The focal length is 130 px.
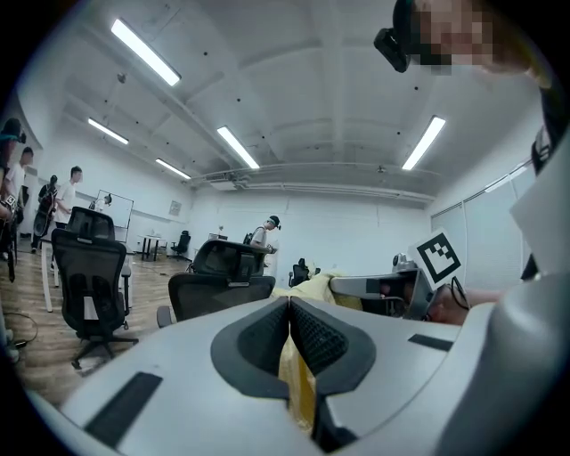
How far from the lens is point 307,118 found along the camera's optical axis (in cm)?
237.8

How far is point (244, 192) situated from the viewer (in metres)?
4.448

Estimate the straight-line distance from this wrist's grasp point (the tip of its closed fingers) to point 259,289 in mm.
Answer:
624

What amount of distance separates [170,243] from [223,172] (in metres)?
3.751

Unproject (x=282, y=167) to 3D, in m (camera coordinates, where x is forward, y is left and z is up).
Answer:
(3.612, 0.094, 1.727)

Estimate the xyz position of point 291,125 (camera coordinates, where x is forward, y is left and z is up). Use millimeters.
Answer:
(2603, -126, 2348)

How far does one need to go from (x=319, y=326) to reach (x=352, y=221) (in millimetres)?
3648

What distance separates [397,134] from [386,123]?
17.40 inches

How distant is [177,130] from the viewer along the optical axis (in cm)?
249.9

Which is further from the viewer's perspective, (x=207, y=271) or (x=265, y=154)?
(x=265, y=154)

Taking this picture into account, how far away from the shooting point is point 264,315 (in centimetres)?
7.7

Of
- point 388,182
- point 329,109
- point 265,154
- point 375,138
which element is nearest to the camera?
point 329,109

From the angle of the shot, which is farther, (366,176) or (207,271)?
(366,176)

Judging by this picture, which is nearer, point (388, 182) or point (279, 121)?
point (279, 121)

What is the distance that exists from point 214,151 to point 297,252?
3754 millimetres

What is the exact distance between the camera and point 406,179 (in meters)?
2.769

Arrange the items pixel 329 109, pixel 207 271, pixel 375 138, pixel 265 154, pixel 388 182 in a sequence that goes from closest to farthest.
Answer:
1. pixel 207 271
2. pixel 329 109
3. pixel 375 138
4. pixel 388 182
5. pixel 265 154

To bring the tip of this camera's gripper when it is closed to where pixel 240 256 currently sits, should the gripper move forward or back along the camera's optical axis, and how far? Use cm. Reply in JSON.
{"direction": "forward", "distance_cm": 39.9}

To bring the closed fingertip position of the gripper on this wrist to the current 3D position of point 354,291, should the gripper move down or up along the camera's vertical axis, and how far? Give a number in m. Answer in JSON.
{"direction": "down", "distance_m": 0.041}

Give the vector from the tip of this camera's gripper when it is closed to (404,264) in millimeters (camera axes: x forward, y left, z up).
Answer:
(52, -172, 0)

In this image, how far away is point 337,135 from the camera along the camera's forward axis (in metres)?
2.645

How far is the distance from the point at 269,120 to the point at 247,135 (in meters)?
0.739

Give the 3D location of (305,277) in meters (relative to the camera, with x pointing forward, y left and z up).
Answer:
(2.661, -0.388, -1.001)

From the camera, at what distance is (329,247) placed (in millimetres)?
3355

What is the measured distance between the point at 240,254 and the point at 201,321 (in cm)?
47.1

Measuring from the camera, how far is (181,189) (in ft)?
15.619

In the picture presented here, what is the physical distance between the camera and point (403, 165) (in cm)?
189.8
